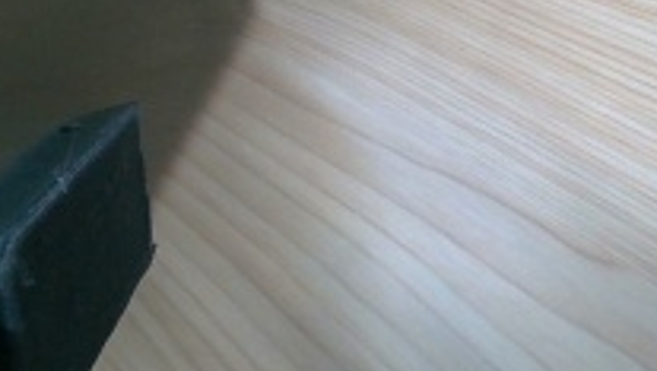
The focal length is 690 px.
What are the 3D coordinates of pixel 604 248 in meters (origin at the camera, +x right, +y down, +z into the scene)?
(0.061, 0.014, 0.153)

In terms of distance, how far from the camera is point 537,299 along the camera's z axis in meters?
0.150

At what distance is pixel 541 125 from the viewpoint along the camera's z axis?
0.568 feet

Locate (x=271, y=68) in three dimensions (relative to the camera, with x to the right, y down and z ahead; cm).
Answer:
(-1.6, -3.4, 19.9)

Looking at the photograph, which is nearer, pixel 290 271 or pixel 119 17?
pixel 290 271

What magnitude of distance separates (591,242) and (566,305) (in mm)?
17

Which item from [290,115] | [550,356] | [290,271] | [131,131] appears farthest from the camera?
[290,115]

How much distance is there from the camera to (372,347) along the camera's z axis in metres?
0.150

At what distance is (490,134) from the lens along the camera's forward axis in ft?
0.573

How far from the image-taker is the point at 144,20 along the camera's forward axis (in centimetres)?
21.9

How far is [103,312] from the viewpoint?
8.6cm

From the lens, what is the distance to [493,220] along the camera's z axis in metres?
0.162

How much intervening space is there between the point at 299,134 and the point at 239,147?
16 millimetres

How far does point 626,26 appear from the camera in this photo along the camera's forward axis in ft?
0.611

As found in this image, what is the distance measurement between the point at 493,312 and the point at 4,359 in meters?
0.105

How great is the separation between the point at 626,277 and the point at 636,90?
0.175ft

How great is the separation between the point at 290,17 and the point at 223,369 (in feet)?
0.354

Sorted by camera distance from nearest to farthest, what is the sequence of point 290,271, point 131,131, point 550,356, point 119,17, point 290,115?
1. point 131,131
2. point 550,356
3. point 290,271
4. point 290,115
5. point 119,17

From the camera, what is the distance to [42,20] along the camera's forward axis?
21.9 cm

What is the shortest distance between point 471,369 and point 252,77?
0.101 m

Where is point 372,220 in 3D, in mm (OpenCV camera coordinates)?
(11, 8, 167)

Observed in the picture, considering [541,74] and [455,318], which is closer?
[455,318]
